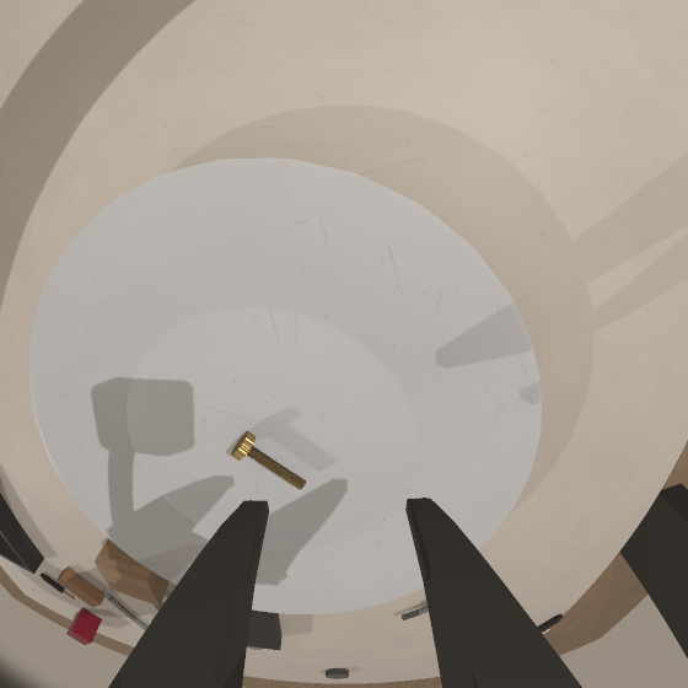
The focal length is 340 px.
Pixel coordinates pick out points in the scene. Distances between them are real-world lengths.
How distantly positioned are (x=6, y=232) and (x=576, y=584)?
56.5 centimetres

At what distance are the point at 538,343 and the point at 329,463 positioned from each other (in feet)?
0.39

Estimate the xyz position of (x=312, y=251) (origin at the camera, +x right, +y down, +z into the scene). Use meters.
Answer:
(-0.011, -0.034, 0.121)

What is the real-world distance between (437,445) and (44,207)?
0.783ft

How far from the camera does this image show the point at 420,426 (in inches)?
6.14

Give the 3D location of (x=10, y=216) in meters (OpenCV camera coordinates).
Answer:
(-0.191, -0.073, 0.118)

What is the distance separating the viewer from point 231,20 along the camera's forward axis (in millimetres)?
96

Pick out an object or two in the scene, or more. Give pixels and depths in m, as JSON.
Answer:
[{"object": "block", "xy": [129, 575], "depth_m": 0.163}, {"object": "bolt", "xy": [264, 460], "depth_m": 0.150}, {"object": "pen", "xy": [122, 607], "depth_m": 0.237}, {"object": "gear", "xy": [337, 673], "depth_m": 0.275}, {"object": "plate", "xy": [290, 360], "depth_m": 0.144}]

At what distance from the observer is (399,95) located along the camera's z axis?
0.11 metres

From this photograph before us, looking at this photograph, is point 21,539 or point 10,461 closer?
point 10,461

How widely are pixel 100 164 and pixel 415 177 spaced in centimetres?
14.5

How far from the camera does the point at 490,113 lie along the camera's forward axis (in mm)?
114

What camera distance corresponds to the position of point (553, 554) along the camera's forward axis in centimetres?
21.2

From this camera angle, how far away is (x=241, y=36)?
0.10 meters

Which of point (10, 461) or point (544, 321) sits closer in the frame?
point (544, 321)

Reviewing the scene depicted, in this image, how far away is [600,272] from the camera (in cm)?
13.7

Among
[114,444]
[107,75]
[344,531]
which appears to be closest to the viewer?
[107,75]

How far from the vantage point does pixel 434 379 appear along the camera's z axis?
144 millimetres
